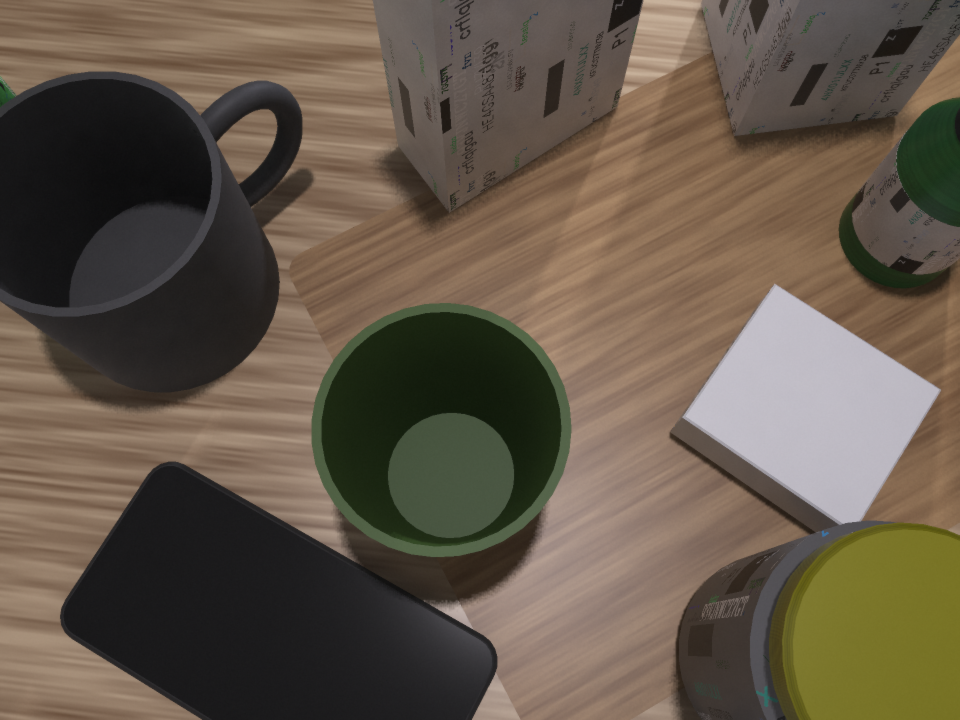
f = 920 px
Input: Can you tell how far the box at (806, 413) is from the camera, in centimeters? Number only.
Output: 33.6
Input: Given 20 centimeters, is the phone at (264, 617) nearer the camera than that? (yes/no)
Output: no
Input: Out of the cup at (441, 430) and pixel (924, 598), which is closer in?
Output: pixel (924, 598)
Input: Straight-line distance, pixel (160, 226) to the mug at (130, 216), in centimeters? Number only.
Output: 1.4
Input: Find the real distance, not the image one, between the box at (806, 413) and the phone at (264, 617). I need it in centimeters. Number only.
Output: 21.1
Input: What depth would a depth sensor at the camera report for pixel (749, 21), in centimeters? Number only.
Output: 36.3
